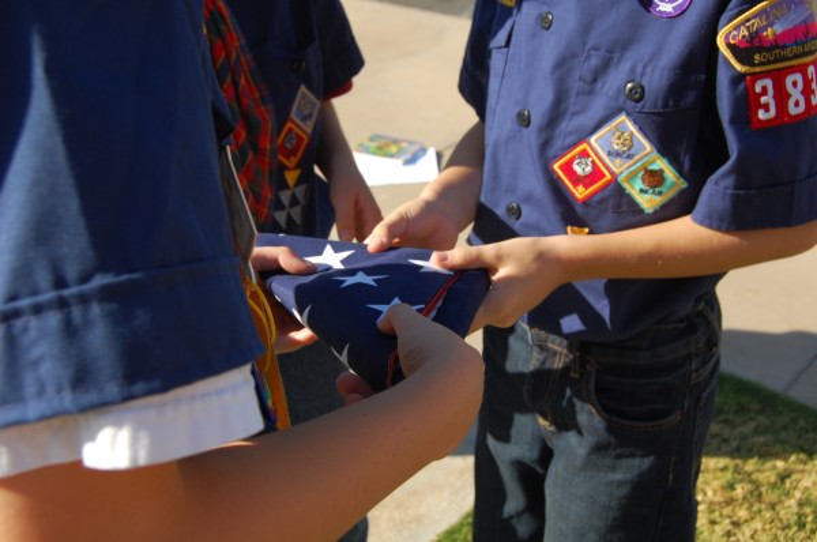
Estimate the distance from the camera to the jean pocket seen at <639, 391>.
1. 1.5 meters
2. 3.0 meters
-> 1.
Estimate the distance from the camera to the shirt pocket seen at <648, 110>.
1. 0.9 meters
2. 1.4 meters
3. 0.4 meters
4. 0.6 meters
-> 2.
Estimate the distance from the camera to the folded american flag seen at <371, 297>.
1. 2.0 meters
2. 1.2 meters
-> 2.
